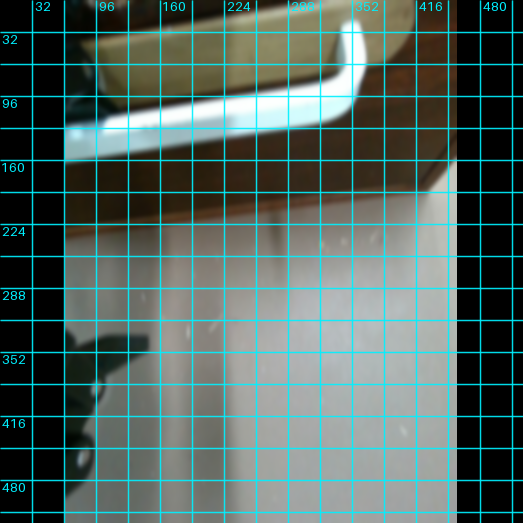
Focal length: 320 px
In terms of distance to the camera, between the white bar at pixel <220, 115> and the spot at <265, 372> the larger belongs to the spot at <265, 372>.
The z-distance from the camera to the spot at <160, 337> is 10 inches.
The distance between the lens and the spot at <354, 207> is 10 inches.
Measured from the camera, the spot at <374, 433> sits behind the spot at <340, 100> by 4 inches.
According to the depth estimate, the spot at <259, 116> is 4 inches from the camera.
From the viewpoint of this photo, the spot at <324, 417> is 9 inches away.
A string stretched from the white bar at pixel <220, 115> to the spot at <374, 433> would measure 8 inches.
